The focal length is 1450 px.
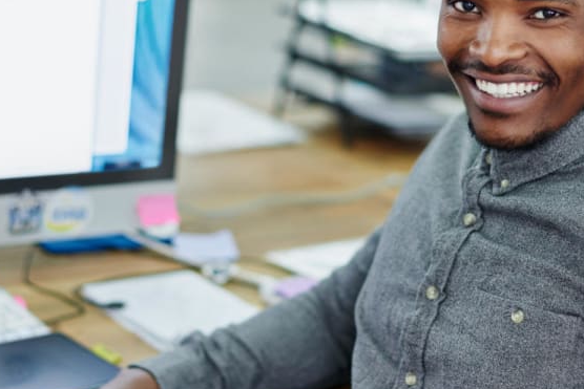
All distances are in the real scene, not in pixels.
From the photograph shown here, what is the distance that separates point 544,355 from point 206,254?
0.75 m

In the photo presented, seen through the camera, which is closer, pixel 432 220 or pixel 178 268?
pixel 432 220

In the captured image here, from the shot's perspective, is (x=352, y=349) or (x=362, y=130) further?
(x=362, y=130)

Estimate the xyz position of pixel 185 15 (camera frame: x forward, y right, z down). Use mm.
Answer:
(1761, -129, -218)

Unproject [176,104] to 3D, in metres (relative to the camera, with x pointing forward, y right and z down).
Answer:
(1.79, -0.14, -0.11)

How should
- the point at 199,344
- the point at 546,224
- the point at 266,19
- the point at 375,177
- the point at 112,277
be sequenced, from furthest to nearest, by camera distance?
the point at 266,19
the point at 375,177
the point at 112,277
the point at 199,344
the point at 546,224

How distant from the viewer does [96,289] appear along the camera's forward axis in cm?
173

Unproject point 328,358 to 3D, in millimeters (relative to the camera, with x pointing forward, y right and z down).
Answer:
(1544, 38, 174)

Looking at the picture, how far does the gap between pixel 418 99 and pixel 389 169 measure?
0.88ft

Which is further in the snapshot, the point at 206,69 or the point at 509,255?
the point at 206,69

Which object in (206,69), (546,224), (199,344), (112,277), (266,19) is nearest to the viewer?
(546,224)

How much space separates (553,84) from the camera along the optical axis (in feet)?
4.11

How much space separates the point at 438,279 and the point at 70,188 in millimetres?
607

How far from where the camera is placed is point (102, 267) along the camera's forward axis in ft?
6.02

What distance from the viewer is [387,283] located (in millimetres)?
1396

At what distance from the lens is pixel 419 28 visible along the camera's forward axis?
2.64 metres

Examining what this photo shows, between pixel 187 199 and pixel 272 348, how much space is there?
2.20 ft

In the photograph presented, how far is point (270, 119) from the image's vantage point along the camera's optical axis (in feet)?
8.71

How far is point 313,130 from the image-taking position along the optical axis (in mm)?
2614

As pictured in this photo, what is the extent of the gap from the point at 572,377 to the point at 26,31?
77cm

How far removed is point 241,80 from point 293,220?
12.2 feet

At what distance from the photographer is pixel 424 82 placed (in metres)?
2.51

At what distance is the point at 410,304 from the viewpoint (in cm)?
134
